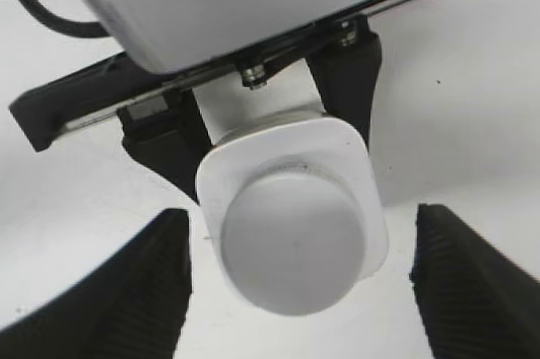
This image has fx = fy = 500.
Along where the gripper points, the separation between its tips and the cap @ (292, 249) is 0.8 cm.
